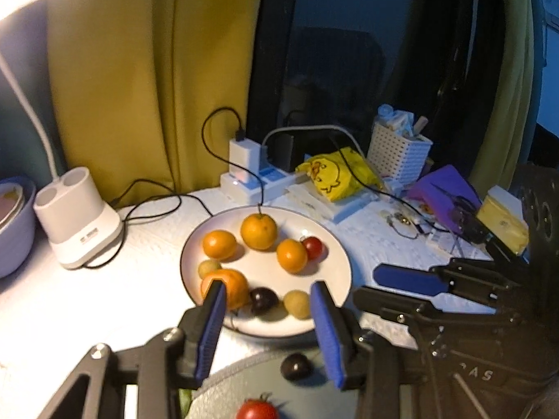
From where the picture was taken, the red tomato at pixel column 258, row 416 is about 13.4 cm away.
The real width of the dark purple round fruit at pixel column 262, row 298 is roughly 2.5 cm.
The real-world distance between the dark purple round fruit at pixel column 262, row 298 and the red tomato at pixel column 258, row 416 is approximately 10.5 cm.
